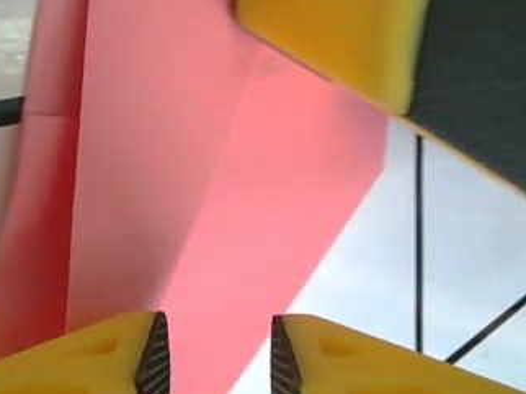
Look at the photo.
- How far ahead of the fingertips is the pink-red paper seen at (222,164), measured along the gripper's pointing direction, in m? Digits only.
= 0.039
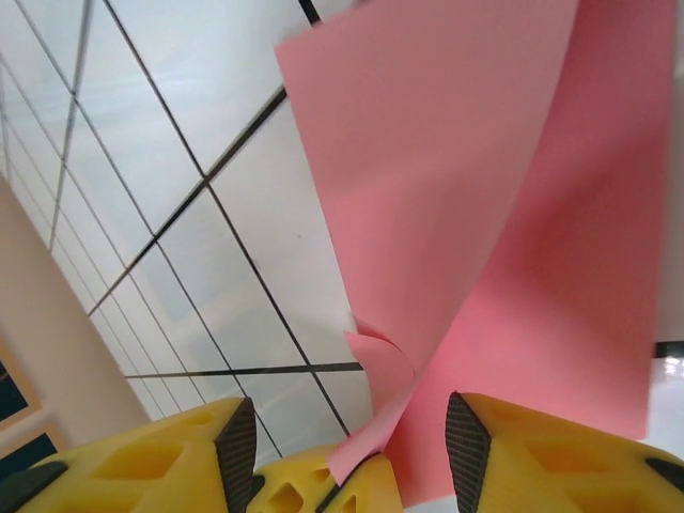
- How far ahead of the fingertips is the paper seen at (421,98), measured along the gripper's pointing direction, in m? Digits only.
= 0.041
